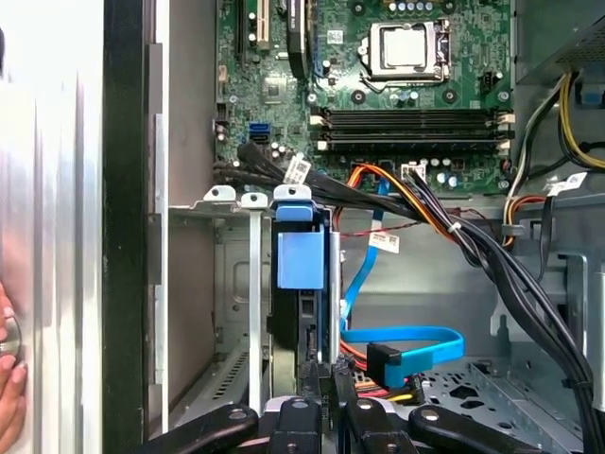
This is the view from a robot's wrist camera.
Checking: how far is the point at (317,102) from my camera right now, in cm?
Approx. 31.2 cm.
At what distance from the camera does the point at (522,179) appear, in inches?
Approx. 11.6 in.
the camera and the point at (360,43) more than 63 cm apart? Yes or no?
No.
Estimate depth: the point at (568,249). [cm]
Approx. 23.2 cm.
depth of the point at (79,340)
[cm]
Approx. 34.5 cm.
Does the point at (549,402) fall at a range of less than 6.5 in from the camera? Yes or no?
No.
